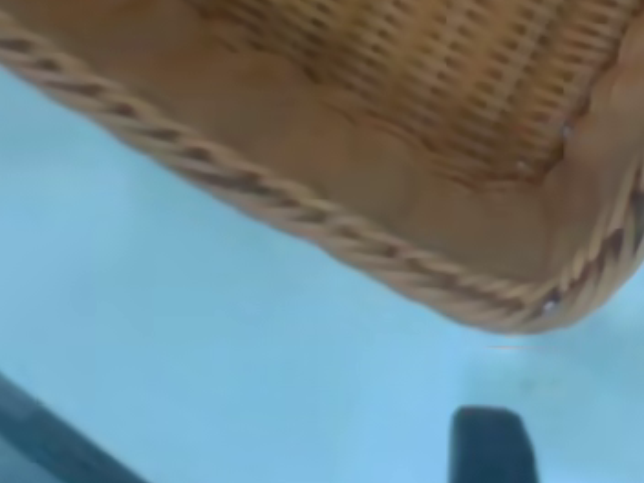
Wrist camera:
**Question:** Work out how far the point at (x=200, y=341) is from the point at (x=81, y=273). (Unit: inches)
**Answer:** 2.1 in

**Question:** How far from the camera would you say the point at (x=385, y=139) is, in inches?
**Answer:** 14.5 in

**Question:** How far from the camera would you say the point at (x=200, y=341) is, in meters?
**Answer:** 0.409 m

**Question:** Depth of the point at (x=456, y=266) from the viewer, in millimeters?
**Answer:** 296 mm

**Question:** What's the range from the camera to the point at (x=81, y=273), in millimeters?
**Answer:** 417 mm

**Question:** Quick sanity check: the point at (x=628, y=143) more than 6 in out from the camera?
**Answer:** yes

